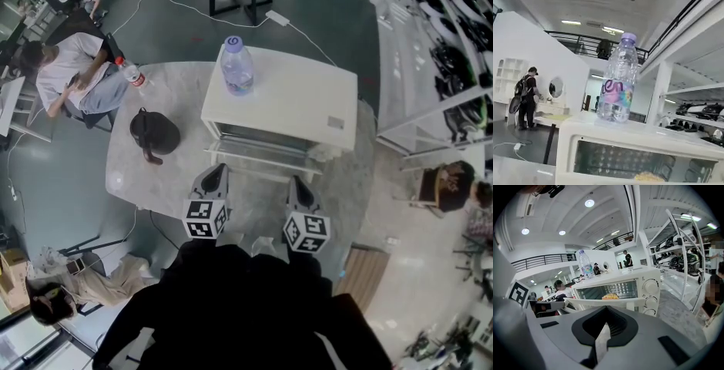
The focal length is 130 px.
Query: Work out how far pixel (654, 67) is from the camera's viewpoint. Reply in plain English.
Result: Its depth is about 12.0 ft.
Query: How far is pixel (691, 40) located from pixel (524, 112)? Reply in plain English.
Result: Roughly 13.4 ft in a straight line.
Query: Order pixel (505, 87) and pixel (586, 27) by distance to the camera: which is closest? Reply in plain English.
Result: Pixel (505, 87) is nearer the lens.
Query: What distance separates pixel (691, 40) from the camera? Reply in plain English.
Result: 6.3 ft from the camera.
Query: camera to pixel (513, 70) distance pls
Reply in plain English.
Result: 11.5 ft from the camera.
